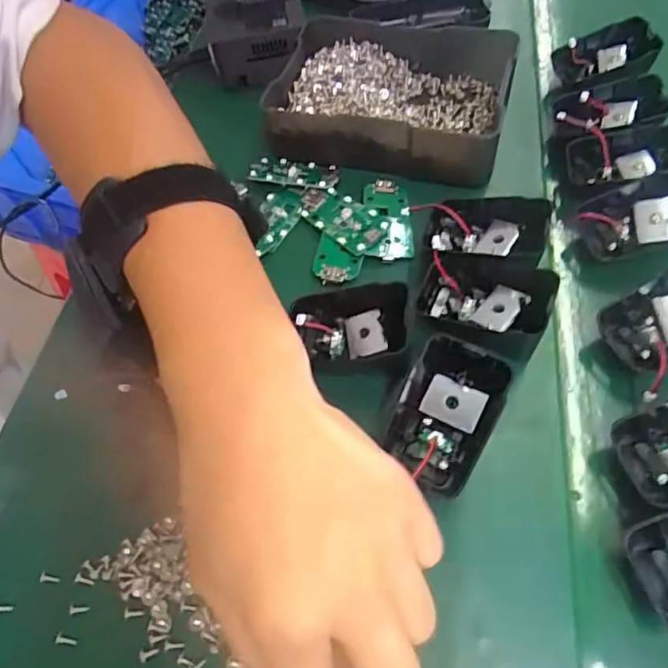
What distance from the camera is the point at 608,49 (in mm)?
414

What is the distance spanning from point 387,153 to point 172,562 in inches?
10.71

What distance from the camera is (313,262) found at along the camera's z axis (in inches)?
13.55

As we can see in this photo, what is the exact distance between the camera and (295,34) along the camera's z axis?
15.57 inches

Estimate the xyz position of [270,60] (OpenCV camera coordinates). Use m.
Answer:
(-0.049, -0.214, 0.419)

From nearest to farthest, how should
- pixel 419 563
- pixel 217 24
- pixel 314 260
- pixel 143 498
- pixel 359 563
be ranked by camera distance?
1. pixel 359 563
2. pixel 419 563
3. pixel 143 498
4. pixel 314 260
5. pixel 217 24

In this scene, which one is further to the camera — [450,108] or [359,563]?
[450,108]

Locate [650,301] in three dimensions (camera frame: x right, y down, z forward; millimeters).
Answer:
(175, -19, 311)

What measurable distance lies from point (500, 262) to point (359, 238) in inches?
3.47

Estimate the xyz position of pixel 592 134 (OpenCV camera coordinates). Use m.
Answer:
(0.171, -0.132, 0.361)

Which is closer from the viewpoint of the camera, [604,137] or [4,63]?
[4,63]

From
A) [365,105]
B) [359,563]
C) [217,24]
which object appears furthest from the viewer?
[217,24]

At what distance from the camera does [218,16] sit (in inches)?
16.74

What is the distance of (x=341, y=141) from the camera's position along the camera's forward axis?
1.211 feet

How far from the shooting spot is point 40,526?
28.2 cm

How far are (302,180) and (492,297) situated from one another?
0.501 feet

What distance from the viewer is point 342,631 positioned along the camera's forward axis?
0.182 metres

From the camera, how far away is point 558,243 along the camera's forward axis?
367mm

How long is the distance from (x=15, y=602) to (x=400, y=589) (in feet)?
0.612

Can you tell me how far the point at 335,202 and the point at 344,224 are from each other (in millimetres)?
21

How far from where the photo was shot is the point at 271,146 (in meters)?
0.393

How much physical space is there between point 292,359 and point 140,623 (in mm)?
142

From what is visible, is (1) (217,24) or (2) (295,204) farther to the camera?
(1) (217,24)
